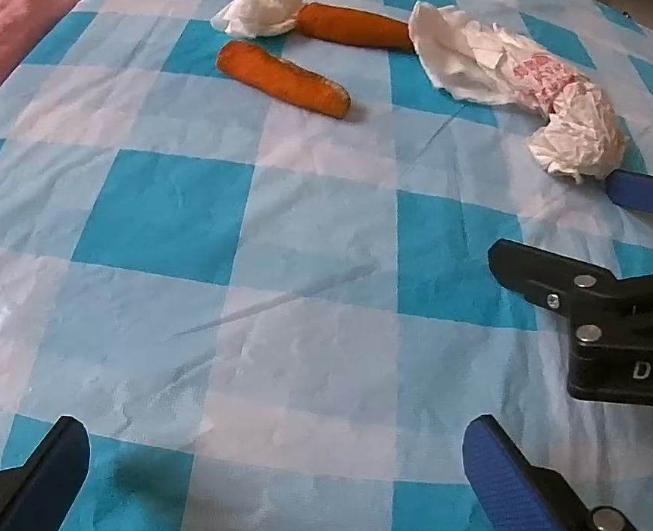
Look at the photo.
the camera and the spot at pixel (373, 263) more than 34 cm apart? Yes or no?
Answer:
no
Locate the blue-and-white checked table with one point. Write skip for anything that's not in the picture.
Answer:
(164, 200)
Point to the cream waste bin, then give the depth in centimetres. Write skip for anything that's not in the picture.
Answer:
skip
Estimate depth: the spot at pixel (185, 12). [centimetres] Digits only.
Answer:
23.4
